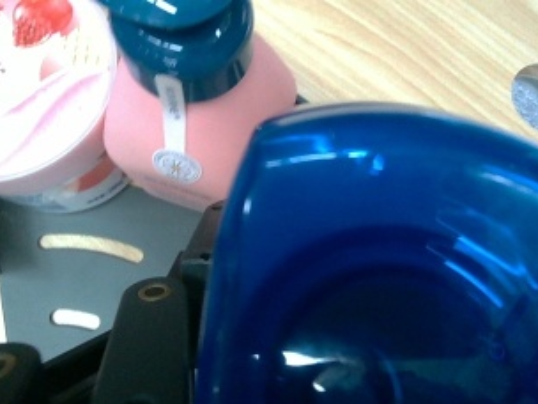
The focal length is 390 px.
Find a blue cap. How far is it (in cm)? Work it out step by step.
Position in the image: (200, 54)
Edge pixels: (124, 55), (249, 48)
Size in pixels = sqrt((249 - 124)^2 + (55 - 48)^2) = 125 px
Actual size ≈ 3.2 cm
Depth = focal length * actual size / size in pixels = 390 * 3.2 / 125 = 10.0 cm
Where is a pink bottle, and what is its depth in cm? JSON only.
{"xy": [206, 82], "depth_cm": 10.3}
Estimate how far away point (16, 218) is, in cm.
20.8
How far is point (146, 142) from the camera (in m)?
0.129
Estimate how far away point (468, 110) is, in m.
0.247
